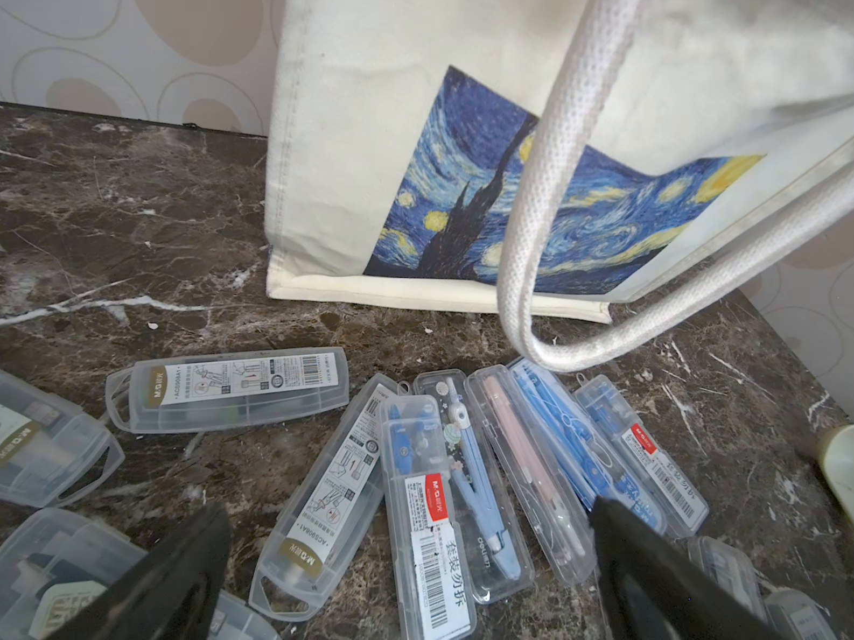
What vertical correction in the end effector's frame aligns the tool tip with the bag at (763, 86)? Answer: Shift 0.100 m up.
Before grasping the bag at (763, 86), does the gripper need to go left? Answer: No
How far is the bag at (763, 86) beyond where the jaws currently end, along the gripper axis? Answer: Something like 0.107 m.
